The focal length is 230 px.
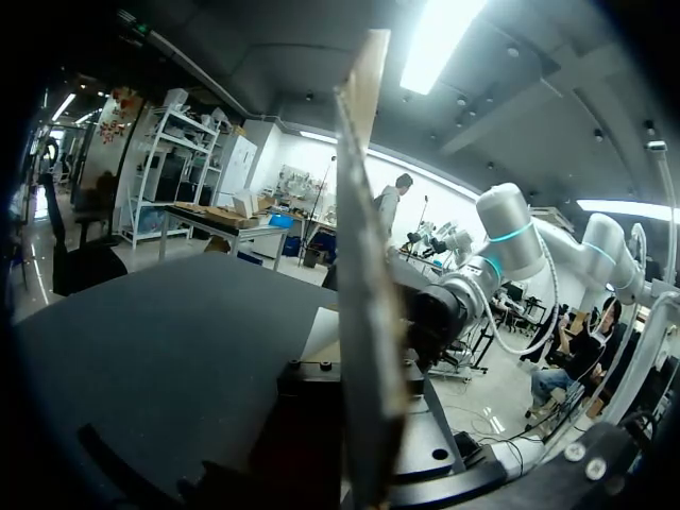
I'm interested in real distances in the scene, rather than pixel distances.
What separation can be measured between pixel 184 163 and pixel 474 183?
5556 millimetres

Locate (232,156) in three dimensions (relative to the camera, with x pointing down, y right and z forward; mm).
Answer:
(-1725, -1908, 2969)

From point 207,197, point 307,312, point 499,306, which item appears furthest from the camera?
point 207,197

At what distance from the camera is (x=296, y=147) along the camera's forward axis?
4.348m

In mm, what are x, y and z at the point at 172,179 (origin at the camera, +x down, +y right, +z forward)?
(-1061, -2235, 2012)

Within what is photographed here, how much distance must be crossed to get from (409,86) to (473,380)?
290.5 centimetres

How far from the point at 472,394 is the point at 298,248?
3557 millimetres

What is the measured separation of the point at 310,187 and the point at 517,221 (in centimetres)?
455.3

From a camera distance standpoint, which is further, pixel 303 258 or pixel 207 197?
pixel 303 258

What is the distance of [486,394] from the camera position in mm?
1464

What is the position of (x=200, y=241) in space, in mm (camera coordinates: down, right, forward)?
(-325, -2274, 2847)

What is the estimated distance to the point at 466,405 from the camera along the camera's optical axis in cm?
130.4

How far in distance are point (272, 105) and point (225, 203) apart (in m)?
2.412

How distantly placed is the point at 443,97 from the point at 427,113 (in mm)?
680

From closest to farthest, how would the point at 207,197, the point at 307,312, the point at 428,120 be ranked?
the point at 307,312
the point at 207,197
the point at 428,120

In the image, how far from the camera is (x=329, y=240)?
407.6 centimetres

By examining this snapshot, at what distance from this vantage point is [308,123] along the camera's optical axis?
3.906 m

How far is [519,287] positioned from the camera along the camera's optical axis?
344.3 cm

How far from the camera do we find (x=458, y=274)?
1.225ft

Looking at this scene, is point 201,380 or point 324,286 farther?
point 324,286

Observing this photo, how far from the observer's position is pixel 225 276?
1.791 ft

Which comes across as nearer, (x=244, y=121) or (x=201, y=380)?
(x=201, y=380)

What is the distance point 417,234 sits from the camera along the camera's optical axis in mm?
2120
